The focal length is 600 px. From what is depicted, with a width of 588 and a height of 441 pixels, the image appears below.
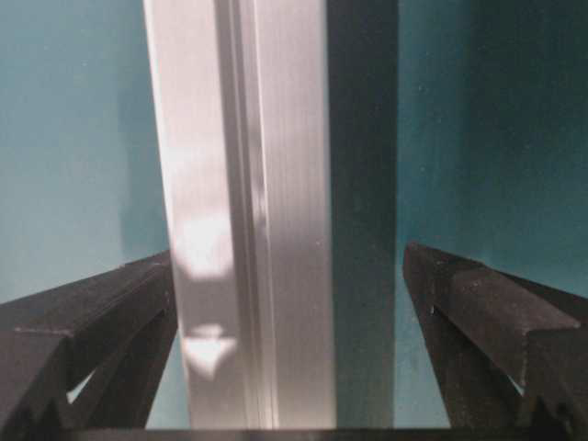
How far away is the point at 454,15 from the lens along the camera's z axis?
0.15 meters

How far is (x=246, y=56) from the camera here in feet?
0.29

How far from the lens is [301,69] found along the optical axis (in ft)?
0.28

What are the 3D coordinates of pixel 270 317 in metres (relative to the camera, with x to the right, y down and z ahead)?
(-0.003, 0.014, 0.097)

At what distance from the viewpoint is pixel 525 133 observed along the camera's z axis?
15.8 centimetres

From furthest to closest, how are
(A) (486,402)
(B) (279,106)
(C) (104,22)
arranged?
(C) (104,22) → (A) (486,402) → (B) (279,106)

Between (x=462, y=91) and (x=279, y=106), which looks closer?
(x=279, y=106)

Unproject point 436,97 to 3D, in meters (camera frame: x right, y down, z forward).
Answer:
(0.038, -0.034, 0.155)

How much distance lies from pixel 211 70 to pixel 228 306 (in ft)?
0.12

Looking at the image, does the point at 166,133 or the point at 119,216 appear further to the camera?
the point at 119,216

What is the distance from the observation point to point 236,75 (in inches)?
3.48

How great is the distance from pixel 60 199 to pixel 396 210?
0.09m

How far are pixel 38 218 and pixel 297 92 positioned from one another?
0.11 meters

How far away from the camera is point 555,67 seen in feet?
0.50

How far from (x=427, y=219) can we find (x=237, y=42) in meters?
0.09

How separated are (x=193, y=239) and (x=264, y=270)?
0.01 meters

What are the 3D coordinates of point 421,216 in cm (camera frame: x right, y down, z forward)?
(3.6, -0.4, 16.5)

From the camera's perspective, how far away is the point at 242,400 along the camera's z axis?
103mm

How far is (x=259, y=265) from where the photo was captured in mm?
97

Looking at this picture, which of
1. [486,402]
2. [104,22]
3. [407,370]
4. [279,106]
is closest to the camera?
[279,106]

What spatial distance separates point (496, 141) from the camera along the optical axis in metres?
0.16

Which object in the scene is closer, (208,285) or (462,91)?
(208,285)

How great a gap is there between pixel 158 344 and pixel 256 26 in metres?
0.08
